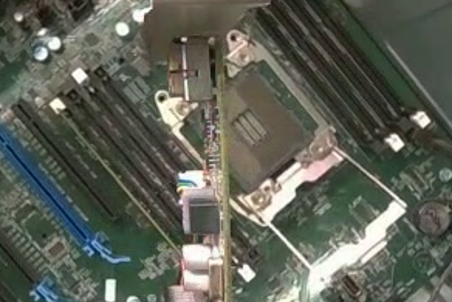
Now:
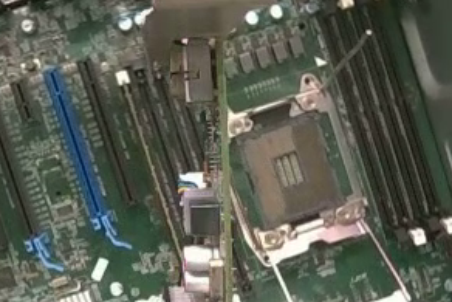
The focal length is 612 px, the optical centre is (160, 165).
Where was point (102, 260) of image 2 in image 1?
[110, 281]
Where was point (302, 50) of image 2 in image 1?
hidden
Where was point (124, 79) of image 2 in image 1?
[59, 106]
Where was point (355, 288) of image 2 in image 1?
[356, 213]
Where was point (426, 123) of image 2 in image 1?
[361, 32]
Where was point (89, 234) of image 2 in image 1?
[87, 262]
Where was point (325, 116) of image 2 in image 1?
[263, 64]
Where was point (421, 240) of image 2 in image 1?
[399, 144]
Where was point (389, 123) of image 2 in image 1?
[326, 46]
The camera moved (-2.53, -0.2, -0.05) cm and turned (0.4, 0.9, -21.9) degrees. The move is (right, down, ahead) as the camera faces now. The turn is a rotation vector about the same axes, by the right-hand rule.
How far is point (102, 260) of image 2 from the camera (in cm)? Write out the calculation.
In image 1: (110, 281)
Lens distortion: small
Corrected for the turn = (110, 281) rotated by (-0.4, -0.9, 21.9) degrees = (60, 257)
Shift in x = 60 − 102 = -42 px
Pixels from centre = 60 − 160 = -100 px
Depth = (focal length × move right − pixels from centre × move ahead) / shift = (612 × (-2.53) − (-100) × (-0.05)) / (-42) = (-1548.36 − 5) / (-42) = -1553.36 / (-42) = 37.0 cm
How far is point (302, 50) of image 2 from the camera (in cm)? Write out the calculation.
In image 1: hidden, so can't triangulate
Depth ≈ 36.2 cm
